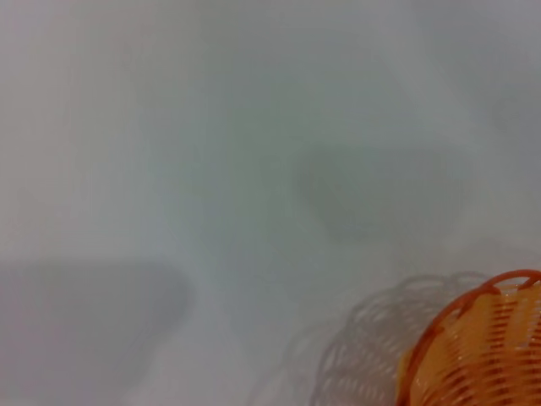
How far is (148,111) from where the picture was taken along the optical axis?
0.809 feet

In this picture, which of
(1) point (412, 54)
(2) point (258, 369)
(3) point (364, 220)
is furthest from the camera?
(1) point (412, 54)

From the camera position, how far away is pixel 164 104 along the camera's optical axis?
251 mm

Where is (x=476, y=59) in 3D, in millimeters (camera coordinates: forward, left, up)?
(339, -138, 95)

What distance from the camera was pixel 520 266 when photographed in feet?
0.912

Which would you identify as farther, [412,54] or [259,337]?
[412,54]

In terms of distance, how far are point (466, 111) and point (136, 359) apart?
0.237 m

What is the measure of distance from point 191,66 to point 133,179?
73mm

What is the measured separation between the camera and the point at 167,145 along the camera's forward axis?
9.53 inches

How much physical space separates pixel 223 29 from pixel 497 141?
17.5 cm

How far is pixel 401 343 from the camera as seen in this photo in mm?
239

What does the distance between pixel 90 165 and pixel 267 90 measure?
10.1 centimetres

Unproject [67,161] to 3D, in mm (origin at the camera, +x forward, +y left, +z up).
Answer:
(225, 86, 19)

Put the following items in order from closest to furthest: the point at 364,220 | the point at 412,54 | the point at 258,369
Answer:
the point at 258,369 → the point at 364,220 → the point at 412,54

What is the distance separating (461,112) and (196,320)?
0.206 metres

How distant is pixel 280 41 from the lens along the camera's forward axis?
0.292 m

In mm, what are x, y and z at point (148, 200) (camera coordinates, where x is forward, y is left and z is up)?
(228, 52, 2)

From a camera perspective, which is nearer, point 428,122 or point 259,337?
point 259,337

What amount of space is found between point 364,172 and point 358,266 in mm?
53

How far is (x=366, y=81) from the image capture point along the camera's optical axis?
0.299 meters

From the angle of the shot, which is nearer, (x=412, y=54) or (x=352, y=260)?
(x=352, y=260)

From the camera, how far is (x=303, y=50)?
29.4cm

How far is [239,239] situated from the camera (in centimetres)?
23.3
